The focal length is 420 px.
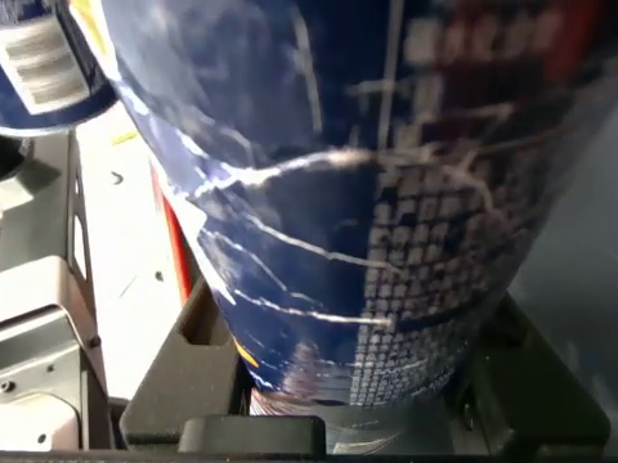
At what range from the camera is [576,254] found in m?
0.197

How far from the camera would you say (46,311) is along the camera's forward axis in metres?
0.347

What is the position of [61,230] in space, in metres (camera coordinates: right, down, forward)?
(-0.233, -0.001, 0.394)

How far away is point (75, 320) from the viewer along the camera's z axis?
35.7 cm

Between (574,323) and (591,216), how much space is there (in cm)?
6.0

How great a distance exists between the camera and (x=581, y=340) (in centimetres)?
17.5

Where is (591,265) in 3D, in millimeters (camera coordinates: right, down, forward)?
(131, 16, 193)

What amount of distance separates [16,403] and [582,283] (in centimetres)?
39.3

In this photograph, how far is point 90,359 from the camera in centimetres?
35.8

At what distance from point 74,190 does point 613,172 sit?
453 mm

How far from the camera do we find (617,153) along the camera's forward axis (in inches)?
8.83

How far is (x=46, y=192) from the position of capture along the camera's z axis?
423 mm

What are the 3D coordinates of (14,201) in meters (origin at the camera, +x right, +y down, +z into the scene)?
(-0.293, -0.030, 0.417)

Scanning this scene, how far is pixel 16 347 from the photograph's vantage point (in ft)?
1.121

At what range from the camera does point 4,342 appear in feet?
1.100
